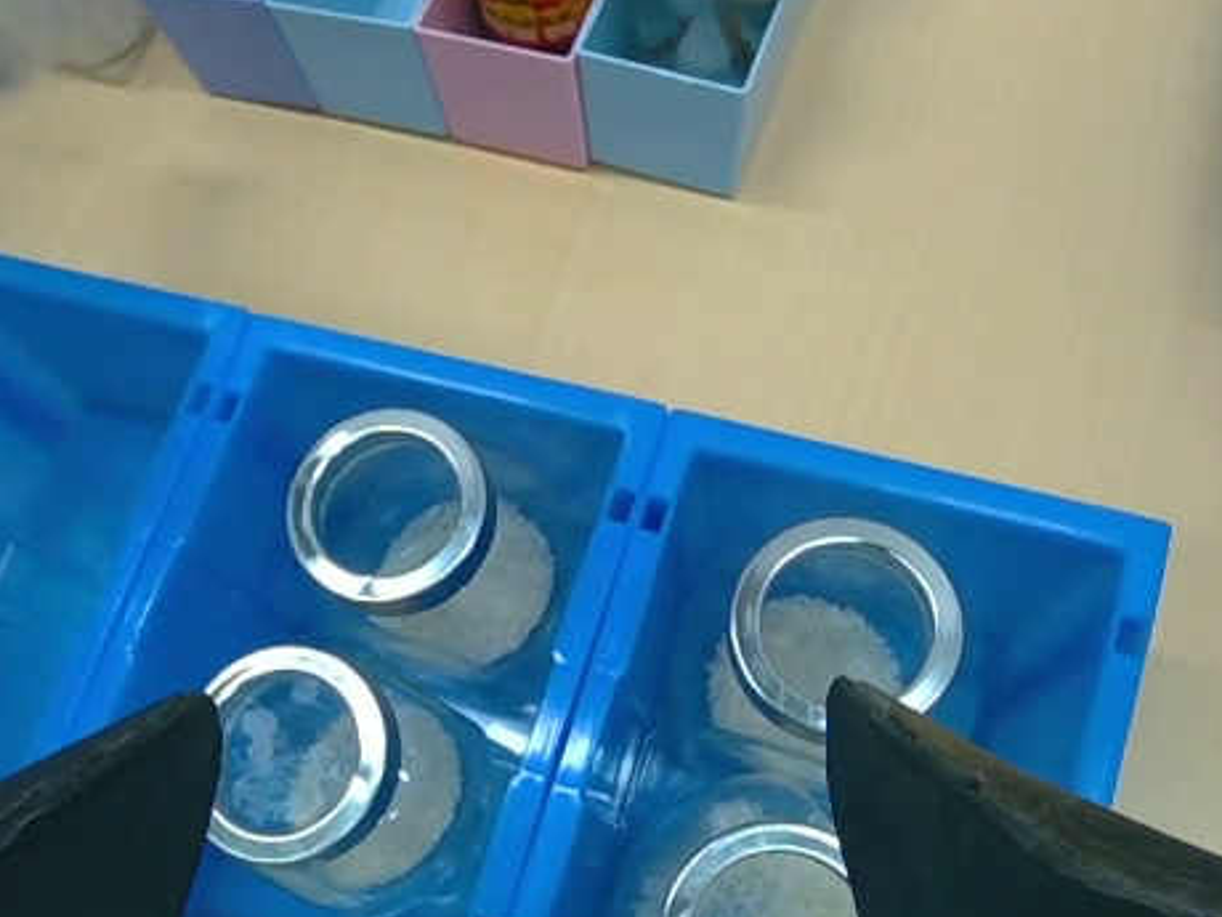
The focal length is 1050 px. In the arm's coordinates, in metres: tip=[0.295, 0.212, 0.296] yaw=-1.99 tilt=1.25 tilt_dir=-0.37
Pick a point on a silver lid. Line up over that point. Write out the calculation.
Silver lid: pixel (405, 434)
Going straight down, the gripper lands at: (639, 866)
Offset right in the picture ~ -0.067 m
Offset up in the picture ~ 0.133 m
Picture right, in the arm's axes = (cos(yaw), sin(yaw)) = (cos(-1.99), sin(-1.99)) = (-0.407, -0.913)
Picture up, in the arm's axes = (-sin(yaw), cos(yaw)) = (0.913, -0.407)
Move = offset right * picture right + offset up * picture up = -0.067 * (-0.407, -0.913) + 0.133 * (0.913, -0.407) = (0.149, 0.007) m
Goal = tip + move = (0.295, 0.212) + (0.149, 0.007) = (0.444, 0.219) m
Length of the move = sqrt(0.149**2 + 0.007**2) = 0.149 m
Lined up to begin with (within 0.02 m)? 0.149 >= 0.02, so no
